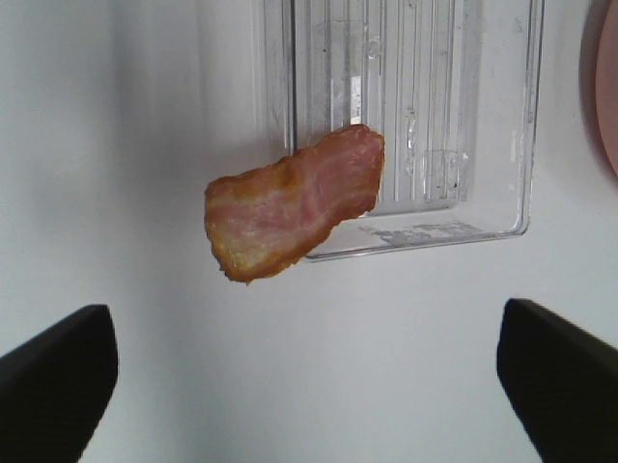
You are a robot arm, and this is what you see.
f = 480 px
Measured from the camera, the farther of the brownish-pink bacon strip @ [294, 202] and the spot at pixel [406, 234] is the spot at pixel [406, 234].
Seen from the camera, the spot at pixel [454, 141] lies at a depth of 29 cm.
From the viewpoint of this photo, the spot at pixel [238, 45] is 23 cm away.
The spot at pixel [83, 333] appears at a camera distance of 10 cm.
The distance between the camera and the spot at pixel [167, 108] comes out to 22 cm.
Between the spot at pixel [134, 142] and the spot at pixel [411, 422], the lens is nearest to the spot at pixel [134, 142].
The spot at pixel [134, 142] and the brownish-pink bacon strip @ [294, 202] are 8 cm apart.
